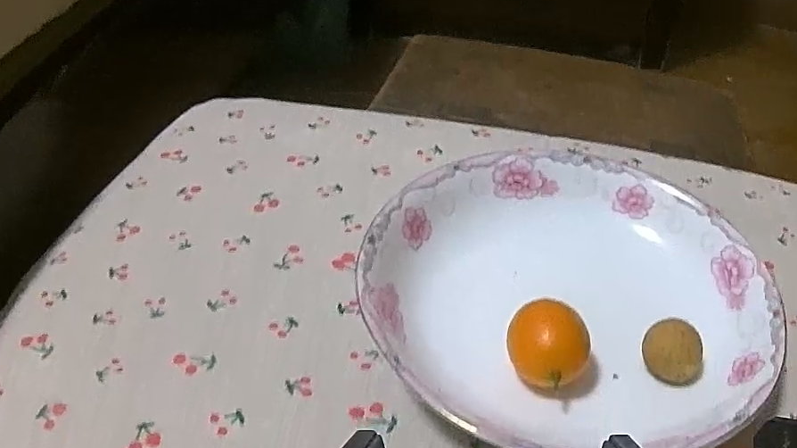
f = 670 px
Prompt: Quick check: how far is the round orange fruit at 546,340 from the white floral plate at 497,231, in inches? Roughly is fine.
Response: Roughly 4 inches.

Prompt: Is the breadth of the round orange fruit at 546,340 smaller than 0.85 inches? Yes or no?
Response: no

Prompt: Guess how far the white floral plate at 497,231 is from the lens. Report lengths in inches. Roughly is fine.
Response: 13 inches.

Prompt: Distance of the round orange fruit at 546,340 from the lens, in inches? Roughly is fine.
Response: 10 inches, roughly.

